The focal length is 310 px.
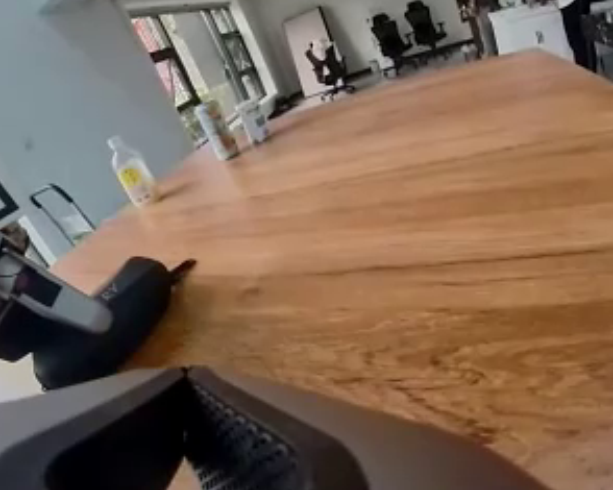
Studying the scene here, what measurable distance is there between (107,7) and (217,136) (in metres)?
3.21

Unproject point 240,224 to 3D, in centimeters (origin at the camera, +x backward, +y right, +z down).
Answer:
(-41.0, -8.4, -2.7)

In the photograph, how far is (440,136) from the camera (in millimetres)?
432

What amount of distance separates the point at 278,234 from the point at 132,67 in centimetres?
332.0

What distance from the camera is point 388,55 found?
14.476ft

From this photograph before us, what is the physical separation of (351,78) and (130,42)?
3271 millimetres

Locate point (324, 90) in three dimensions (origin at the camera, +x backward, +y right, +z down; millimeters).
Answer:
(-4737, 376, -2354)

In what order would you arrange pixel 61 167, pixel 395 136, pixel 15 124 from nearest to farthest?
1. pixel 395 136
2. pixel 15 124
3. pixel 61 167

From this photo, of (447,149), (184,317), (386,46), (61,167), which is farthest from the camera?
(386,46)

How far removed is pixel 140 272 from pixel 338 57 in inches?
195.31

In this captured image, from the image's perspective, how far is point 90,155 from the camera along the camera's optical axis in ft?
7.26

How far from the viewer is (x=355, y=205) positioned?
361mm

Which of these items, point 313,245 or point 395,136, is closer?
point 313,245

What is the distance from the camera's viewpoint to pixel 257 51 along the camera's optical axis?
4775 mm

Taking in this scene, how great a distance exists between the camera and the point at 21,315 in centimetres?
19.2

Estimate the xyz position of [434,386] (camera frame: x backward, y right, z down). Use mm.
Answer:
(-180, 75, 78)

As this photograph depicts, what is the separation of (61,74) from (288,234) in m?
2.93

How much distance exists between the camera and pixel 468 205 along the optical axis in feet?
0.98

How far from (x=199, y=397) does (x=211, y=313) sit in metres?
0.20

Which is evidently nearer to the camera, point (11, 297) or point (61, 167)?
point (11, 297)

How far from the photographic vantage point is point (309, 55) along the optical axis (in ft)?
14.47

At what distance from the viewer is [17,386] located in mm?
245

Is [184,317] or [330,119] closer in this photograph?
[184,317]
